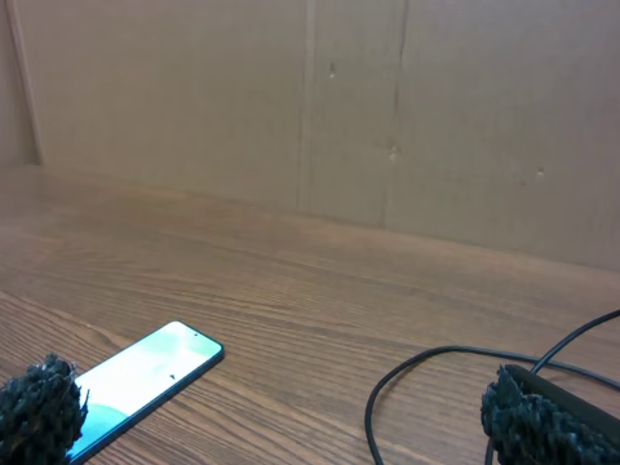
**Question:** Checking: how far is the point at column 248, row 195 from my camera right now? Report lengths in mm.
**Answer:** 746 millimeters

**Question:** Checking: how far is the point at column 268, row 187 from my camera right now? Report lengths in mm.
**Answer:** 725 millimeters

**Question:** Checking: how far is the point at column 457, row 260 from my camera right now? Report lengths in mm.
**Answer:** 568 millimeters

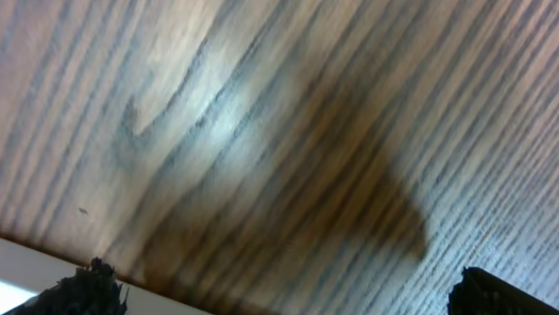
**Question:** Checking: how far is the point at column 301, row 238 from my camera right now? Report lengths in mm.
**Answer:** 110 millimeters

**Question:** Checking: how far is the point at column 46, row 7 from my camera right now? Report lengths in mm.
**Answer:** 104 millimeters

**Question:** Checking: how far is the point at column 454, row 89 from my camera right now? Report lengths in mm.
**Answer:** 100 millimeters

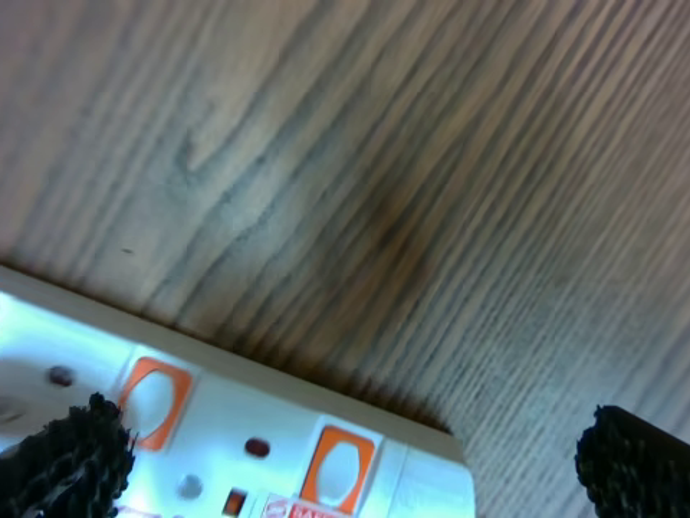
**Question:** Checking: how far is the point at column 30, row 422 from my camera right now? Report lengths in mm.
**Answer:** 106 millimeters

**Question:** Checking: how far is the point at column 312, row 197 from my camera right now? Report lengths in mm.
**Answer:** 141 millimeters

**Question:** Checking: how far is the point at column 331, row 390 from my camera right now? Report lengths in mm.
**Answer:** 145 millimeters

